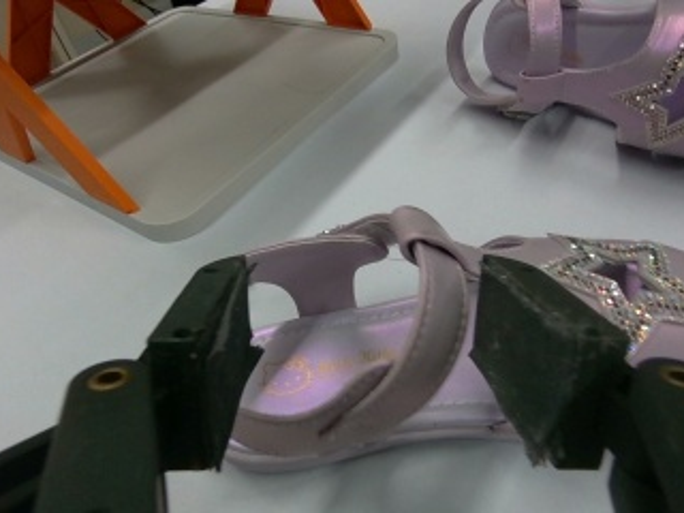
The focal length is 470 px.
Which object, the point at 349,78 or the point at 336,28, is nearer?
the point at 349,78

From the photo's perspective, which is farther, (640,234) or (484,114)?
(484,114)

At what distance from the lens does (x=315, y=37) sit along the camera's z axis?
373mm

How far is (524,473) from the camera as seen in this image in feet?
0.485

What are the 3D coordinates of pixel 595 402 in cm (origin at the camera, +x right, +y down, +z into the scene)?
(3.9, 2.3, 7.3)

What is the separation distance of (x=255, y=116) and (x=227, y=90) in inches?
1.84

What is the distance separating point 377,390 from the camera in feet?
0.308

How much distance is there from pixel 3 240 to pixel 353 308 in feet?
0.698

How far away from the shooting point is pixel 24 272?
234 millimetres

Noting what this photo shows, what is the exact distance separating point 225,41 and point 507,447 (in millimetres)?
371

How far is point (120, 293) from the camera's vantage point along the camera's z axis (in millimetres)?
217

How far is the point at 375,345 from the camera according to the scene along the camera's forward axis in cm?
16.0

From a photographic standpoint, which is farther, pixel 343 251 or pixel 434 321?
pixel 343 251

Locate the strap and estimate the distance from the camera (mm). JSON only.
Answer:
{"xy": [430, 311], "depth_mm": 92}

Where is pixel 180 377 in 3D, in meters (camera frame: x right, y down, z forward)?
(-0.025, 0.019, 0.070)

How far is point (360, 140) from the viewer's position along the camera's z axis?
283 millimetres

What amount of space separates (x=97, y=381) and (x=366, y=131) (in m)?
0.249

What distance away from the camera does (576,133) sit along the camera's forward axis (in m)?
0.267
